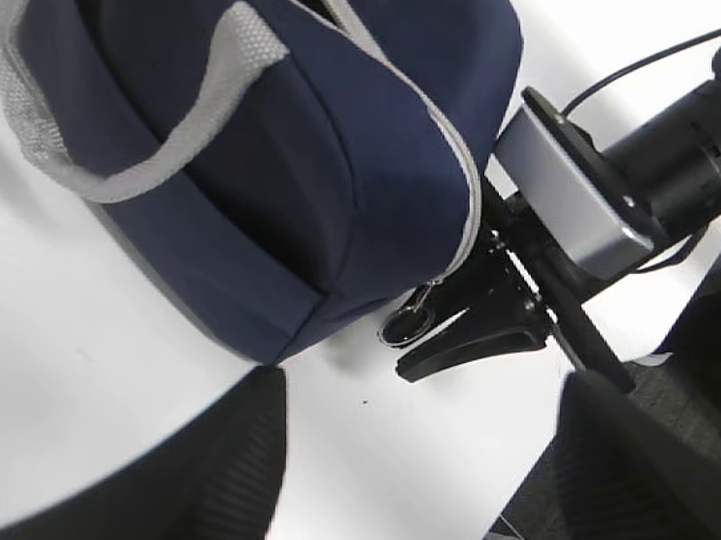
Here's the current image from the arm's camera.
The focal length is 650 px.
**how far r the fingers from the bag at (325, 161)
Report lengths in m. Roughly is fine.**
0.10 meters

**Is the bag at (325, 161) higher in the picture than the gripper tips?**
yes

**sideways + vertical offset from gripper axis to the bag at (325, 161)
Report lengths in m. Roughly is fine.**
left 0.03 meters / up 0.03 meters

